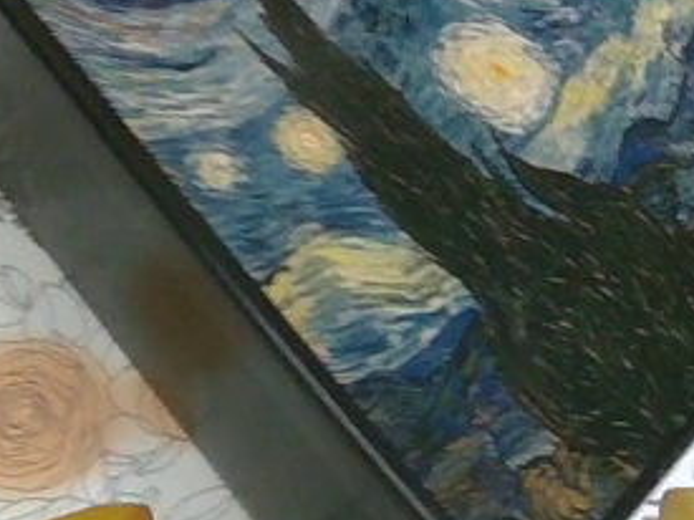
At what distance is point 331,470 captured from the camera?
19.5 cm

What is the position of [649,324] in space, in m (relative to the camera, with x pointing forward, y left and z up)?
(0.214, -0.066, -0.014)

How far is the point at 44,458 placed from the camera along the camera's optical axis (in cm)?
24.8

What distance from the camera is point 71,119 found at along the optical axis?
200mm

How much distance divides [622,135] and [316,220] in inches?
3.32

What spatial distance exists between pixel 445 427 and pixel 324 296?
3.4 centimetres

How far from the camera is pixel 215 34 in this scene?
0.210 meters

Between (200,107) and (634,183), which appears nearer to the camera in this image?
(200,107)

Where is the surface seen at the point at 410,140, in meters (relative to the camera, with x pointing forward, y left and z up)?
(0.214, -0.014, 0.026)

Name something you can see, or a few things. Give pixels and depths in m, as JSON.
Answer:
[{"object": "dark blue painted box", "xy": [483, 122], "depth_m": 0.223}]

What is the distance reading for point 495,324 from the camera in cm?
20.2

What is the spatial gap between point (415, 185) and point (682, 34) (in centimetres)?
10.0

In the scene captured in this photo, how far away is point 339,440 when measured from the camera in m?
0.185

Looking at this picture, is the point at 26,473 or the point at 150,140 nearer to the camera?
the point at 150,140

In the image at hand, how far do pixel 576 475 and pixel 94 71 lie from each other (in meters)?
0.124

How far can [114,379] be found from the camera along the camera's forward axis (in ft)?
0.855

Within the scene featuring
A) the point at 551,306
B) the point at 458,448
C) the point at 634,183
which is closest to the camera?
the point at 458,448

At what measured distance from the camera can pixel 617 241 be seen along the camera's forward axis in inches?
8.70
